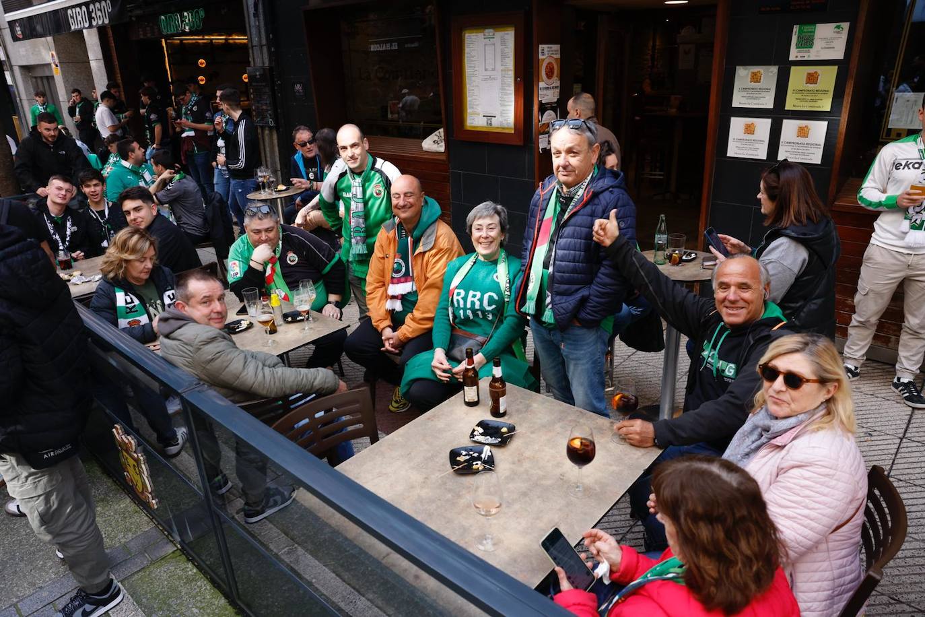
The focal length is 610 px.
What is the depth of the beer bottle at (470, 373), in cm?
292.2
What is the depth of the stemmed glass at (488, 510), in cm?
220.9
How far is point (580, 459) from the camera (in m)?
2.35
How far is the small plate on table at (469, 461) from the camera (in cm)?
248.2
